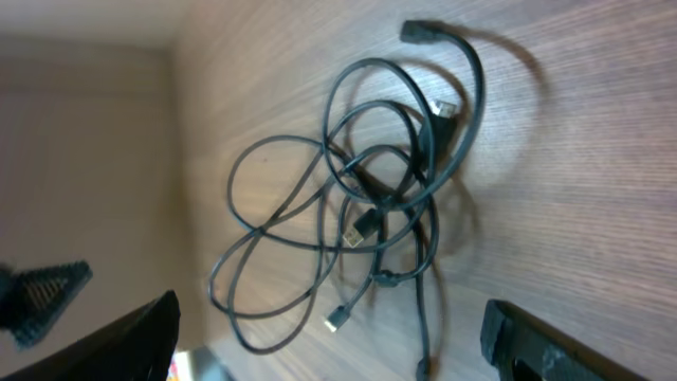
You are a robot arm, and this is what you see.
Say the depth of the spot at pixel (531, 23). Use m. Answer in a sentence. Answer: The scene depth at the spot at pixel (531, 23) is 0.190 metres.
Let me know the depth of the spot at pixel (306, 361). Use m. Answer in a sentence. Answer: The estimated depth of the spot at pixel (306, 361) from the camera is 0.477 metres.
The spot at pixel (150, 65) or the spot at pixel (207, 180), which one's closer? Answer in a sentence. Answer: Out of the spot at pixel (207, 180) and the spot at pixel (150, 65), closest to the camera is the spot at pixel (207, 180).
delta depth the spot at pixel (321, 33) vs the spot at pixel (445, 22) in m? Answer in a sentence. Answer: Along the depth axis, the spot at pixel (321, 33) lies beyond the spot at pixel (445, 22) by 0.109 metres.
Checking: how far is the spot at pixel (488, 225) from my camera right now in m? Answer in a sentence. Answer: By my estimate, the spot at pixel (488, 225) is 0.229 metres from the camera.
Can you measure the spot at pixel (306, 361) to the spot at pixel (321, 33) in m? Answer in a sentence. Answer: As the crow flies, the spot at pixel (306, 361) to the spot at pixel (321, 33) is 0.419 metres.
